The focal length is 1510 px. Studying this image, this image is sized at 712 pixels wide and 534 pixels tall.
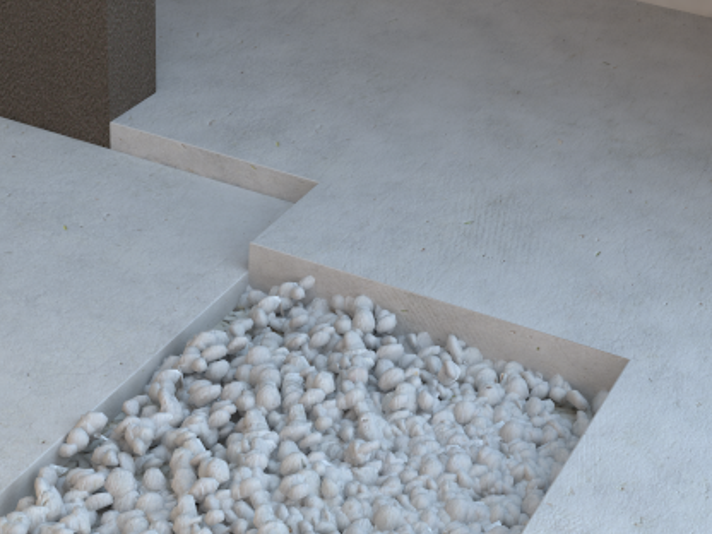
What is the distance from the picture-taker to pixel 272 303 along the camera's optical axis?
263 cm

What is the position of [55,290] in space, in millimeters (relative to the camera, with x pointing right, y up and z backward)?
(-519, -41, -2623)

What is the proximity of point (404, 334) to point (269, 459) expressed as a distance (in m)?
0.44

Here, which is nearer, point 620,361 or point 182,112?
point 620,361

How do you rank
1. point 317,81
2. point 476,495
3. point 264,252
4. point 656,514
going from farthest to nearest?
point 317,81, point 264,252, point 476,495, point 656,514

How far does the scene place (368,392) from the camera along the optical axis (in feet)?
8.03

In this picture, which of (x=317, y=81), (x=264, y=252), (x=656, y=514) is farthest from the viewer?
(x=317, y=81)

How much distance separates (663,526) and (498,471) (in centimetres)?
30

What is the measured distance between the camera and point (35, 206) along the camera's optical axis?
2.87 metres

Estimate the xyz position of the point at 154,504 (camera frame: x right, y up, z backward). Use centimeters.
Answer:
(-29, -34, -218)

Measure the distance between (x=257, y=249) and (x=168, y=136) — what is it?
1.49ft

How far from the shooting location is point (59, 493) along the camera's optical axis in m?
2.17

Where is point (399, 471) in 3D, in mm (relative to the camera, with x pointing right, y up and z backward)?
(67, -311, -2283)

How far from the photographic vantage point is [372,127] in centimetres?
313

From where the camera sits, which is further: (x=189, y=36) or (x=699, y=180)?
(x=189, y=36)

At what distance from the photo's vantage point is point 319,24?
359cm

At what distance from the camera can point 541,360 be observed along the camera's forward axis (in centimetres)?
253

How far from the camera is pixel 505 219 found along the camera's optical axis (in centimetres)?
283

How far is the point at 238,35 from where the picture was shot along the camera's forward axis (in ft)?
11.5

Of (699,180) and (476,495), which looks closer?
(476,495)

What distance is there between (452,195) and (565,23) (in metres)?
0.98

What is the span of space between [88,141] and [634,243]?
1.13m

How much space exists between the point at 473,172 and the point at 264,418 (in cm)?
86
